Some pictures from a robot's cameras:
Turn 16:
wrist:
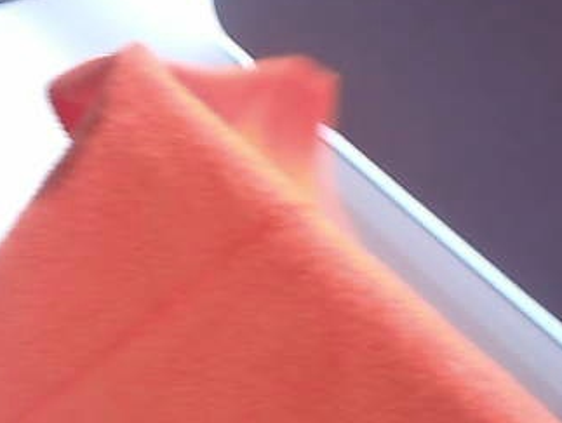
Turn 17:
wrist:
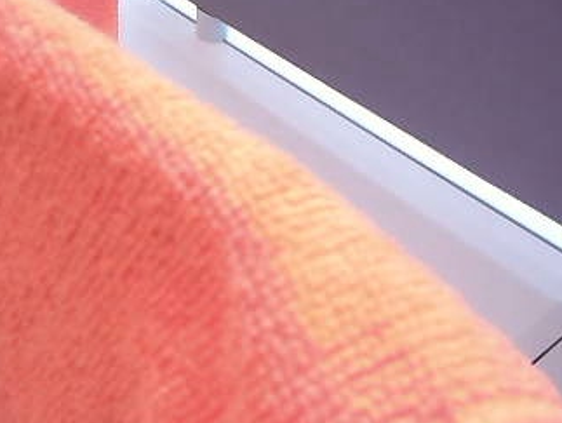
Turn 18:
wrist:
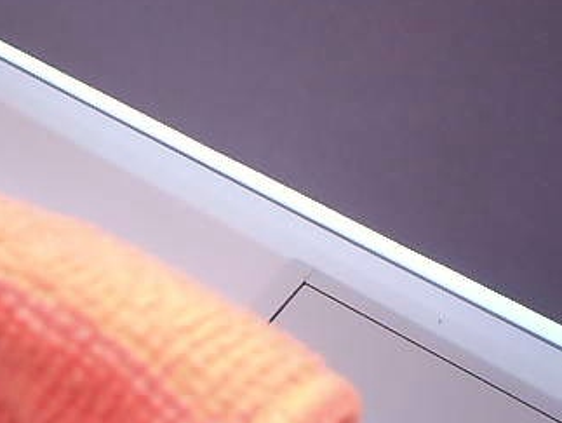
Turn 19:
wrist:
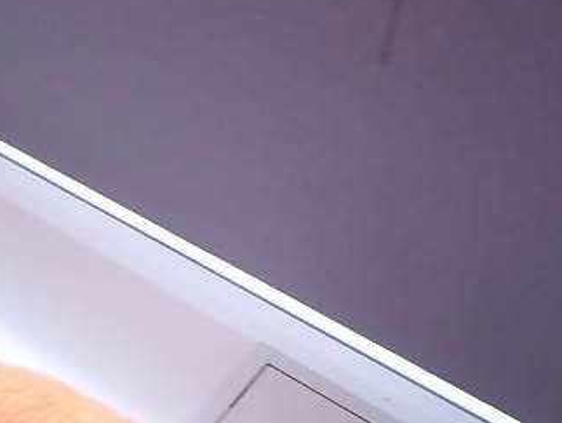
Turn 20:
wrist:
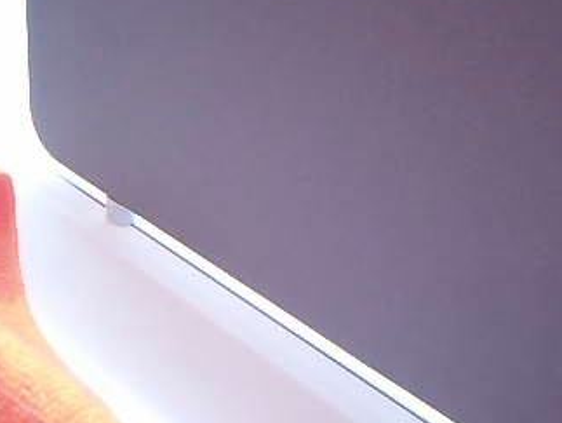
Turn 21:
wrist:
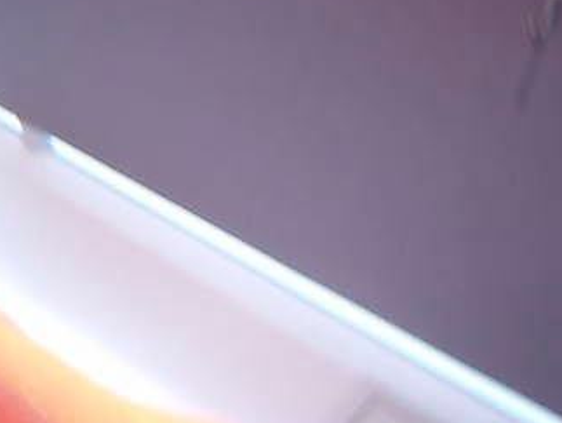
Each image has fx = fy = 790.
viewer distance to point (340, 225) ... 447 mm
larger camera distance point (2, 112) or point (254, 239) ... point (2, 112)
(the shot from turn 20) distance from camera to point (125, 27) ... 516 mm
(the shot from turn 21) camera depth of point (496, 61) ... 358 mm
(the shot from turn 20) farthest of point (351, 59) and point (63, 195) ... point (63, 195)
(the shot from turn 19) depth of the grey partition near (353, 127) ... 387 mm
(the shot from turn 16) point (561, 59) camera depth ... 456 mm
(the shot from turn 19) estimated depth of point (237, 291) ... 487 mm
